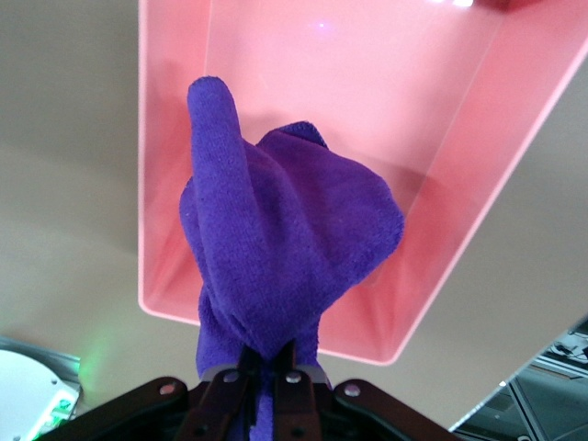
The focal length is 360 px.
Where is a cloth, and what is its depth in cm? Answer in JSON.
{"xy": [288, 222], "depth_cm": 14.2}
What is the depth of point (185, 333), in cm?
48.8
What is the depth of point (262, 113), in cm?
31.9
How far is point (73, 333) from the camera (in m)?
0.504
